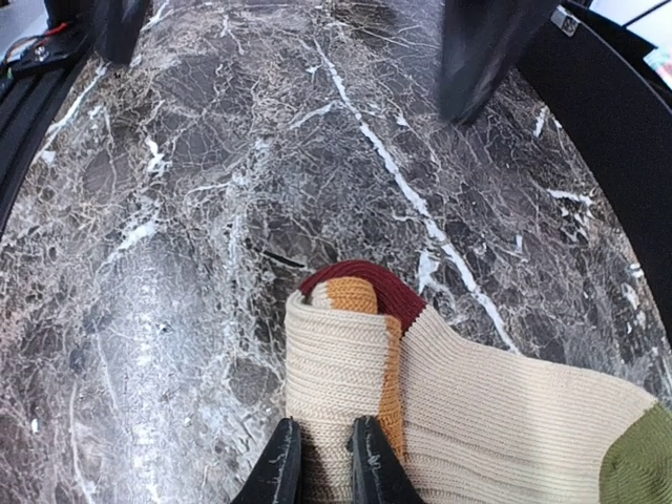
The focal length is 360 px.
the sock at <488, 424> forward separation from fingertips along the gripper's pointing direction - 0.4in
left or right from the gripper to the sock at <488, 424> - right
